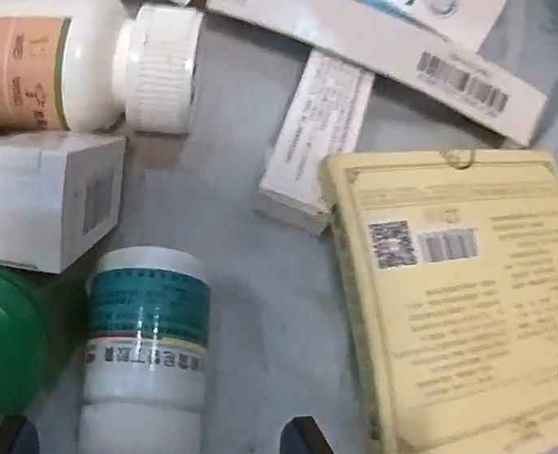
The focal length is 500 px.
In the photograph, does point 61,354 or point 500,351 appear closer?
point 61,354

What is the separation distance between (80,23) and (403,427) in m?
0.152

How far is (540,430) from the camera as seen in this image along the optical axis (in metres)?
0.141

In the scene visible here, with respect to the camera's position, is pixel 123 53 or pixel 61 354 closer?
pixel 61 354

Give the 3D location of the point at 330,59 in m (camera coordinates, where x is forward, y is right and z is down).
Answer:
(0.184, 0.022, -0.064)

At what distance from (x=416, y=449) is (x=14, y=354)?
11.1 cm

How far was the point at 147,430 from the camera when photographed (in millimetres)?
110

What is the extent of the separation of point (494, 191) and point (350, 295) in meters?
0.066

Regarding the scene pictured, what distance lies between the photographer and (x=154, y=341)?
4.66 inches

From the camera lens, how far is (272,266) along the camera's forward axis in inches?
6.42

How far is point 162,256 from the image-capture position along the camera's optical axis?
127mm

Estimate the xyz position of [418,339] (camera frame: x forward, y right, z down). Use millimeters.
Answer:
(139, 42, 31)

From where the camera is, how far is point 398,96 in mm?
193

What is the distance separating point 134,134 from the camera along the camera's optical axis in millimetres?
176

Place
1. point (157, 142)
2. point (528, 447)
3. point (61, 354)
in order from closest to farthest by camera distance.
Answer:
1. point (61, 354)
2. point (528, 447)
3. point (157, 142)

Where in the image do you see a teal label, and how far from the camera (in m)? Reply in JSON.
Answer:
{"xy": [149, 300], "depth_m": 0.121}

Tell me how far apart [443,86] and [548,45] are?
0.418ft

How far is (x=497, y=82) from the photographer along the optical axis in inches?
6.63
